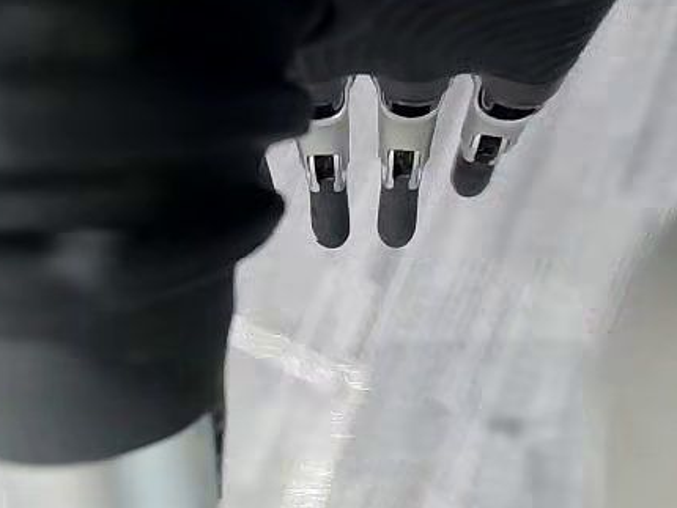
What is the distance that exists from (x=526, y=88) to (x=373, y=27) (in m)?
0.051

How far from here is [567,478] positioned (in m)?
0.485

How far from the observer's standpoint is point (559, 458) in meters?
0.492

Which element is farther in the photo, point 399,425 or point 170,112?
point 399,425

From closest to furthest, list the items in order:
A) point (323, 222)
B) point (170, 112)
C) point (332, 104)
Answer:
point (170, 112)
point (332, 104)
point (323, 222)

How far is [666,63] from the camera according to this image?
54.2cm

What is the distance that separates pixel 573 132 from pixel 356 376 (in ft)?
1.328

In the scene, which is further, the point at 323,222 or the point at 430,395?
the point at 430,395

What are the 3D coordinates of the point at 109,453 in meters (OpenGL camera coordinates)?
(-0.025, -0.022, -0.054)

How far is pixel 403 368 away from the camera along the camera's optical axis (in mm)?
579

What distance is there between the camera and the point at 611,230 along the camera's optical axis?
1.720 feet

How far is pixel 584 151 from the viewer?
555 millimetres

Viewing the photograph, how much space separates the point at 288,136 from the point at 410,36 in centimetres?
2.6

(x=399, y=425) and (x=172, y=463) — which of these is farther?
(x=399, y=425)

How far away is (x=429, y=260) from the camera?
1.963 feet

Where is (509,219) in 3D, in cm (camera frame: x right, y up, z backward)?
(21.0, 4.3, -57.1)

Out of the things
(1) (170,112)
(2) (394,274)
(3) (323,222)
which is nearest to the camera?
(1) (170,112)

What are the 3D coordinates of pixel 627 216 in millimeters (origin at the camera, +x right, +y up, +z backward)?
(329, 43, -521)

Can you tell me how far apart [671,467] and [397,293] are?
492 millimetres

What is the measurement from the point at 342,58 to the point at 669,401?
0.115 metres

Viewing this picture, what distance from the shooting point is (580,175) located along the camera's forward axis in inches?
21.69

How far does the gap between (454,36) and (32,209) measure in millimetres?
61

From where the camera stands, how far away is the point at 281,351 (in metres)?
0.650
